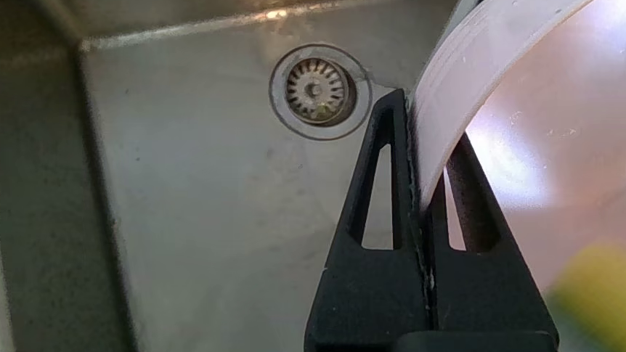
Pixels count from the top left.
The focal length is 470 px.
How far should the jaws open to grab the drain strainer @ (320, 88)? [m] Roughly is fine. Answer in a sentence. The drain strainer @ (320, 88) measures 0.12 m across.
